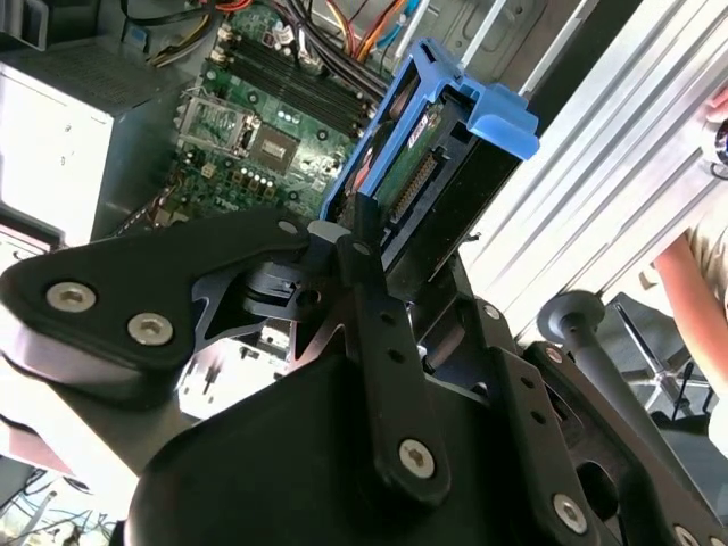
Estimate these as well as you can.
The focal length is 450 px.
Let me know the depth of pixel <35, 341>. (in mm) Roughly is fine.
It's about 61 mm away.
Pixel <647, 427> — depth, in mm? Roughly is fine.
Estimated at 474 mm.
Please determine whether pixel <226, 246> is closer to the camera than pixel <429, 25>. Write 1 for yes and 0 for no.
1
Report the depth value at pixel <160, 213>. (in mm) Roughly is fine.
About 494 mm.
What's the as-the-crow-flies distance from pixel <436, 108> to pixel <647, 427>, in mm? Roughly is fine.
Straight line: 491 mm.
